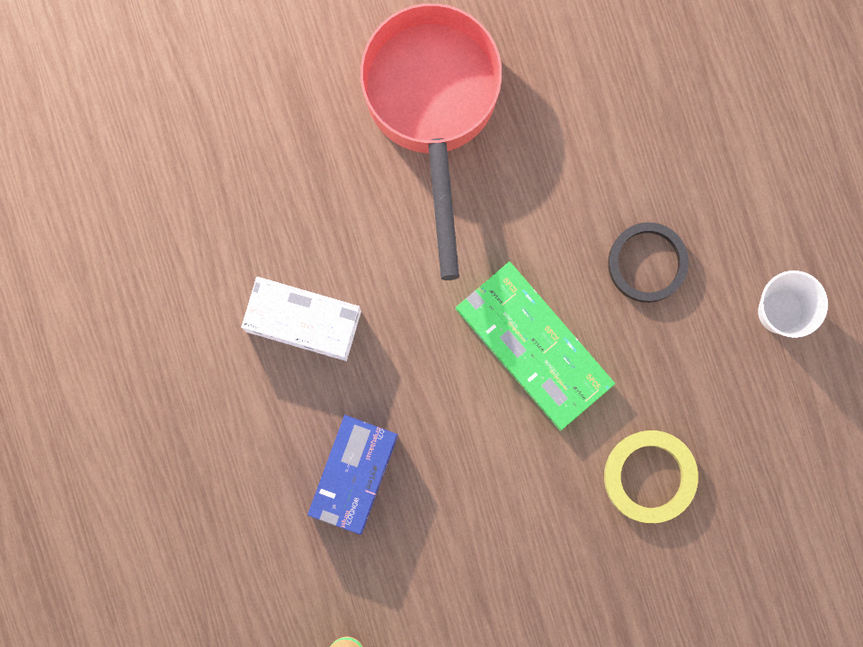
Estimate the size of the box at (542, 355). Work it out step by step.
Physical span ≈ 19.6 cm
Opposite edges: (482, 285), (587, 407)
Span in the image = √((587 − 482)² + (407 − 285)²) = 161 px
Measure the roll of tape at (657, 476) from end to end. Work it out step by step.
Physical span ≈ 11.4 cm
Opposite edges: (604, 476), (698, 476)
Span in the image = 698 − 604 = 94 px
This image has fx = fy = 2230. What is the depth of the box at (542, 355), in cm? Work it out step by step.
Depth = focal length × physical span ÷ span in the image = 2230 × 19.6 ÷ 161 = 271.5 cm
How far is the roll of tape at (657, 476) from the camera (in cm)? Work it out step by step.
Depth = focal length × physical span ÷ span in the image = 2230 × 11.4 ÷ 94 = 270.4 cm
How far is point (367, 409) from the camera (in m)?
2.738
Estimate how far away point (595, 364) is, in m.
2.710
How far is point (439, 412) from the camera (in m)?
2.738
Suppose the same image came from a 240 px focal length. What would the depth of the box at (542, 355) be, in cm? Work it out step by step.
Depth = focal length × physical span ÷ span in the image = 240 × 19.6 ÷ 161 = 29.2 cm
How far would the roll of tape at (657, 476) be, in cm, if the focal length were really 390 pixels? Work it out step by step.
Depth = focal length × physical span ÷ span in the image = 390 × 11.4 ÷ 94 = 47.3 cm
